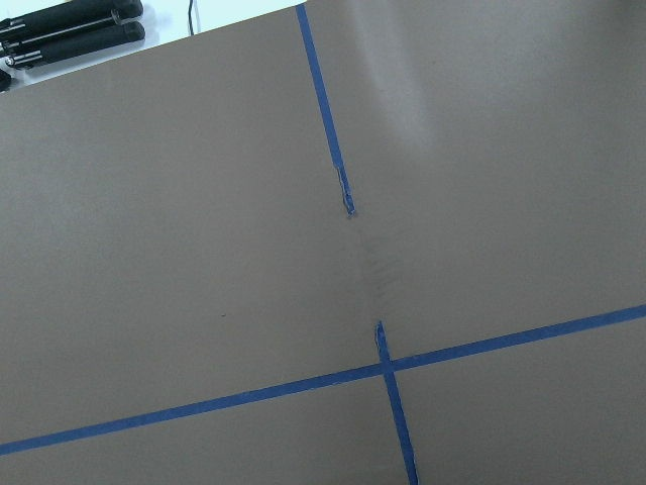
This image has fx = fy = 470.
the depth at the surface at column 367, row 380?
~422mm
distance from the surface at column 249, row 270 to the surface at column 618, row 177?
~345mm
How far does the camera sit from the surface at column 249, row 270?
~465mm
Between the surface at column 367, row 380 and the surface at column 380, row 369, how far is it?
~15mm
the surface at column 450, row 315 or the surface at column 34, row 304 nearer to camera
the surface at column 450, row 315
